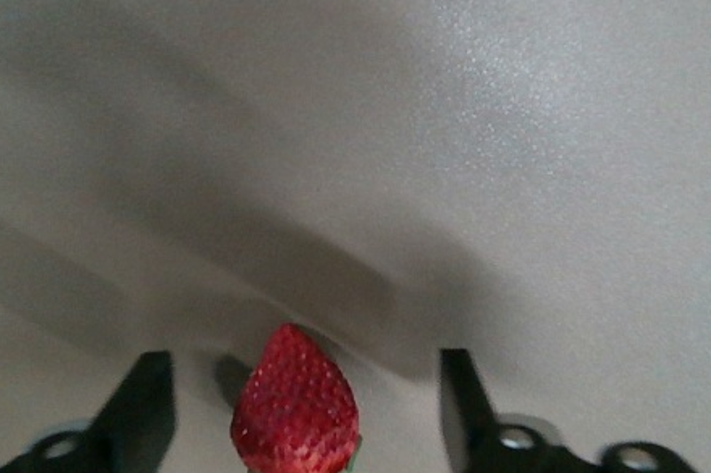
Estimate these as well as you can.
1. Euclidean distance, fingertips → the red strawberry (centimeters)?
3.0 centimetres
